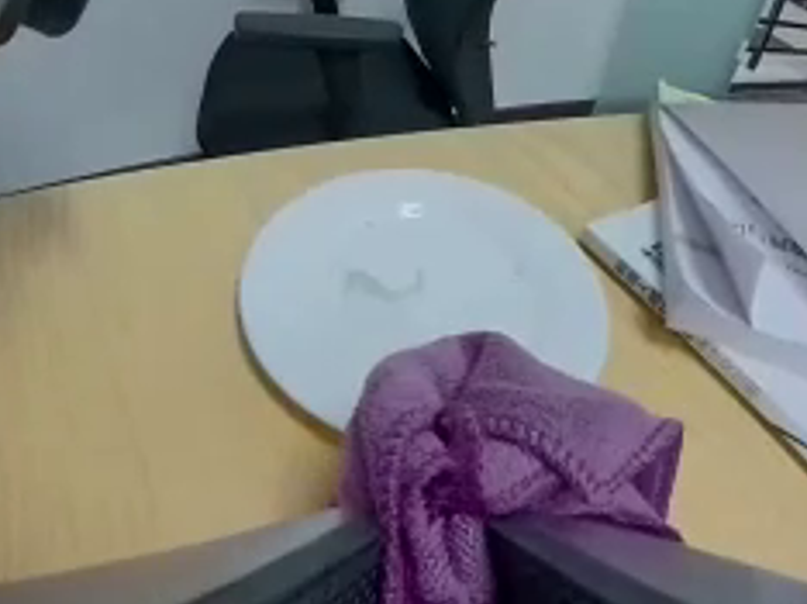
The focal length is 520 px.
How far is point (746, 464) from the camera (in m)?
0.184
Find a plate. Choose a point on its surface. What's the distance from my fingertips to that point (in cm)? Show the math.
Where the fingertips would meet: pixel (416, 508), depth: about 10.7 cm
Plate: pixel (374, 264), depth: about 23.1 cm
Forward = object depth - fingertip depth = 23.1 - 10.7 = 12.4 cm
Right of the fingertips: about -2.6 cm
Down from the fingertips: about -5.2 cm
Straight-line distance = sqrt(forward^2 + right^2 + down^2) = sqrt(12.4^2 + (-2.6)^2 + (-5.2)^2) = 13.7 cm
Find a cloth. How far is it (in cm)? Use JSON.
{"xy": [467, 429], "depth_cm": 10.7}
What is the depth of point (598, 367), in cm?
19.8
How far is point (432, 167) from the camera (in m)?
0.300
